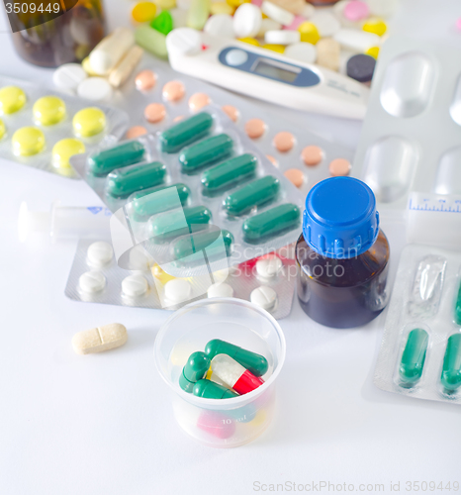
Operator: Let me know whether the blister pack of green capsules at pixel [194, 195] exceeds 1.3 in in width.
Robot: Yes
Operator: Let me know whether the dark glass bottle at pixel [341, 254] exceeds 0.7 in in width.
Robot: Yes
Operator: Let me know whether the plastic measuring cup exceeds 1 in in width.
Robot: Yes
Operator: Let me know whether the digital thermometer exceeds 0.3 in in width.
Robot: Yes
